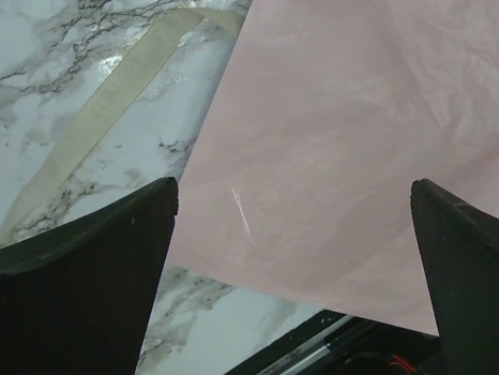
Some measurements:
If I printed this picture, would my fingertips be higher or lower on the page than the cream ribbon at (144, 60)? lower
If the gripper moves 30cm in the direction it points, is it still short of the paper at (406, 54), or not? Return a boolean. false
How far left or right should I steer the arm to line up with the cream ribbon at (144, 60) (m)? left 0.118m
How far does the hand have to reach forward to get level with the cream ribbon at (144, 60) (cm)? 16.3cm
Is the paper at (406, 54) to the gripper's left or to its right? right
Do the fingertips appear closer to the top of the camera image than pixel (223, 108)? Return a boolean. false
